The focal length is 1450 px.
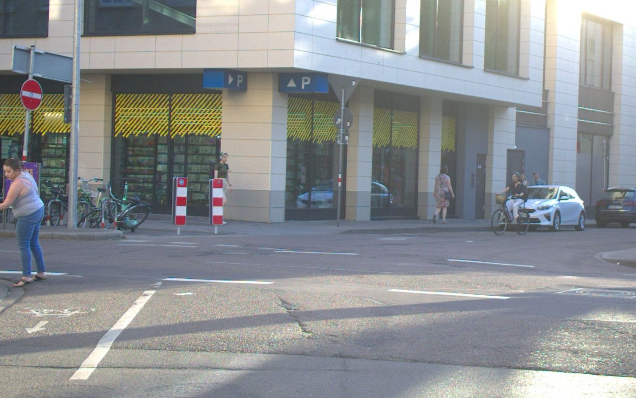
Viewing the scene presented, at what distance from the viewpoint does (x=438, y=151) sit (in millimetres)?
45403

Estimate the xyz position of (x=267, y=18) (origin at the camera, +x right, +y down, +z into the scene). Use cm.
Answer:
(-123, -437, 3552)

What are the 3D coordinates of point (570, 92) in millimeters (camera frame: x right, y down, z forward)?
(9568, -3997, 54924)

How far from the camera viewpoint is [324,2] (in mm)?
35644

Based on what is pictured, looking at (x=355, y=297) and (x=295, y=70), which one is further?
(x=295, y=70)

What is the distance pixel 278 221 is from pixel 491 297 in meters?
20.1

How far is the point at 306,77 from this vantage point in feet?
121

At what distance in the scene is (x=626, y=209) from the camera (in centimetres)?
5129

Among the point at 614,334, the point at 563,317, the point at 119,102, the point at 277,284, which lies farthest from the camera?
the point at 119,102

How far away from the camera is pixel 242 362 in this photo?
1140cm

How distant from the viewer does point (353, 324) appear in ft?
45.4

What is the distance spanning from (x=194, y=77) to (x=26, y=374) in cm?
2809

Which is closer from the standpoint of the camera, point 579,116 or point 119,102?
point 119,102

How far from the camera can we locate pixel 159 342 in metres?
12.4

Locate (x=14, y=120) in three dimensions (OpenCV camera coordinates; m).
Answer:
(-8.69, -2.24, 41.70)

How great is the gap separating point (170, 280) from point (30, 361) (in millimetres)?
7079

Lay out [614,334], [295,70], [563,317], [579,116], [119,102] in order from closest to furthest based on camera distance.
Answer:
[614,334]
[563,317]
[295,70]
[119,102]
[579,116]

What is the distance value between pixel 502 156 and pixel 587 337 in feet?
120

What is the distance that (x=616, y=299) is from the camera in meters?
17.4

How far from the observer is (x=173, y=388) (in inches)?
399

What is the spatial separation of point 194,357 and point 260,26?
24528 millimetres

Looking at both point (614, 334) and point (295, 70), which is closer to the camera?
point (614, 334)

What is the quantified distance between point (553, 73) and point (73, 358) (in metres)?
39.6
